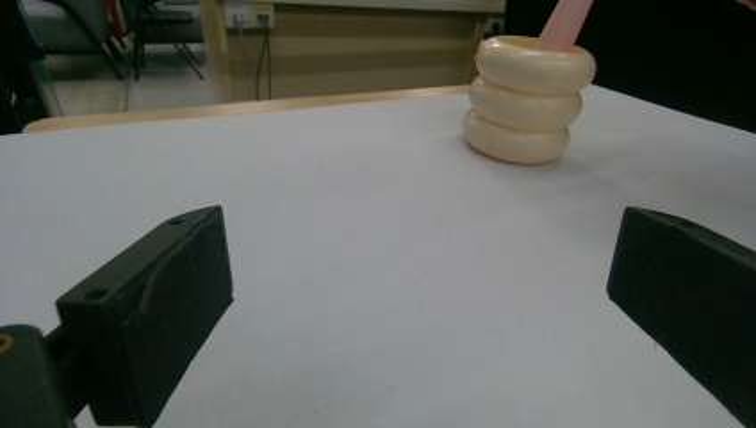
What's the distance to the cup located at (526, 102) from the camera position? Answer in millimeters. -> Around 331 mm.
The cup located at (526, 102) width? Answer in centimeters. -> Somewhere near 9.7 cm.
